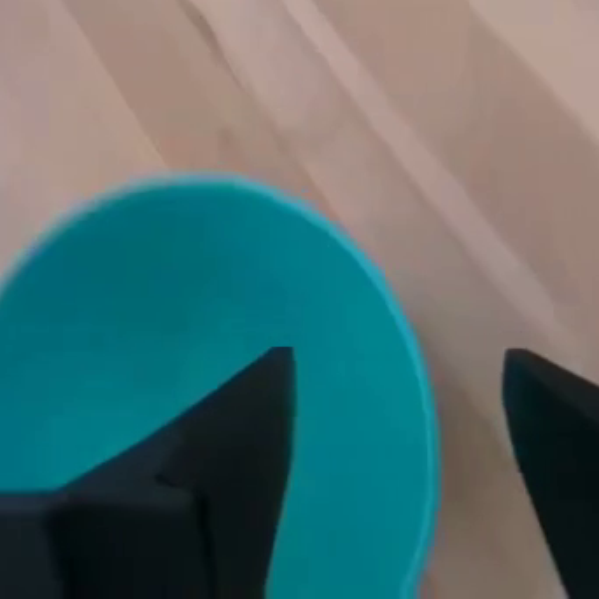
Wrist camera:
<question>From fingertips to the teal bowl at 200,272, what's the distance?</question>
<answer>11.6 cm</answer>
